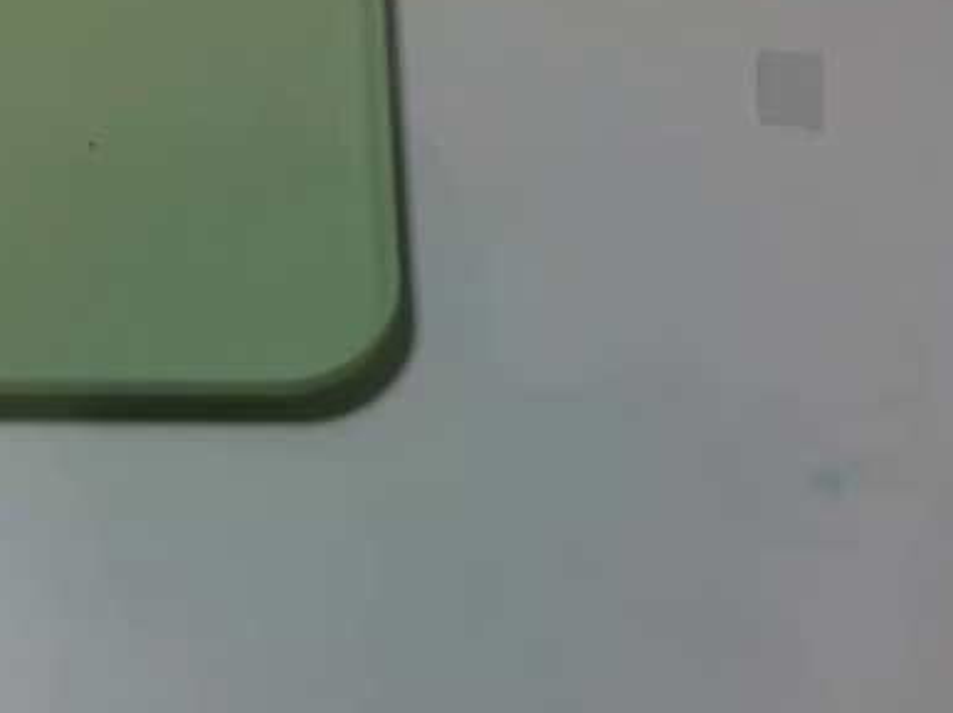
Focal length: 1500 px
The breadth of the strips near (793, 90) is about 2 cm.
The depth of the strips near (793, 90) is 47 cm.
